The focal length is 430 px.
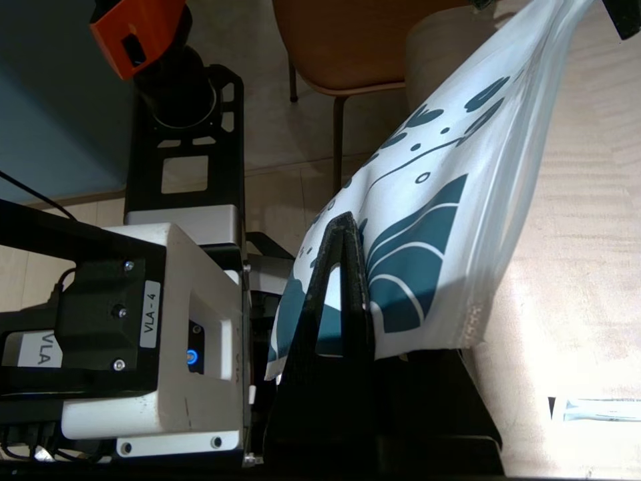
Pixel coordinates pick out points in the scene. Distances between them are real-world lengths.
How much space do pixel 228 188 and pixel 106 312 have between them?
0.328m

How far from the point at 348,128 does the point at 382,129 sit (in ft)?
0.332

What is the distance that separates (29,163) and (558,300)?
1.232 m

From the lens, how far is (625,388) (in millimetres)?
282

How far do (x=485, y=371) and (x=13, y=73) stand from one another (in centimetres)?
97.6

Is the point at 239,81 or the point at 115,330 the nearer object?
the point at 115,330

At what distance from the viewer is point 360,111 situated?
1.279 m

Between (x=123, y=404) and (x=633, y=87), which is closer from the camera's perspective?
(x=123, y=404)

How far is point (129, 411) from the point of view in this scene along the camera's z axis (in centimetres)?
25.0

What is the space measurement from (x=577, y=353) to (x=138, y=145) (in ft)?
1.852

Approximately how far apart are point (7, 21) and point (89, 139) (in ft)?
1.115

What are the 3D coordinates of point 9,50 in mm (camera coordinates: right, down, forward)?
(-570, -348, 783)

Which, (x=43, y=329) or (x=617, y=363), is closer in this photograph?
(x=617, y=363)

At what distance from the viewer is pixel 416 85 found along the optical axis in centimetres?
41.2

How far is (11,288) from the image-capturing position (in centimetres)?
123.6

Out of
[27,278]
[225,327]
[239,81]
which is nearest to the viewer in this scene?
[225,327]

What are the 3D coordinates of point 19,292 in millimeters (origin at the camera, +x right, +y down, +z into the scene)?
(-866, 148, 1229)

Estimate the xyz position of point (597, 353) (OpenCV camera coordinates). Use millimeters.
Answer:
(189, 77, 292)

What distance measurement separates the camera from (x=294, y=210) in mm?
1208

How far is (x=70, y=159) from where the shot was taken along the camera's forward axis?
1.111m

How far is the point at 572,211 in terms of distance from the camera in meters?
0.329

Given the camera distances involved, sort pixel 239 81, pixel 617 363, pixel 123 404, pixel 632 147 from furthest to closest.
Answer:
pixel 239 81 → pixel 632 147 → pixel 617 363 → pixel 123 404

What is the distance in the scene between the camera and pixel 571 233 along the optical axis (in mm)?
322
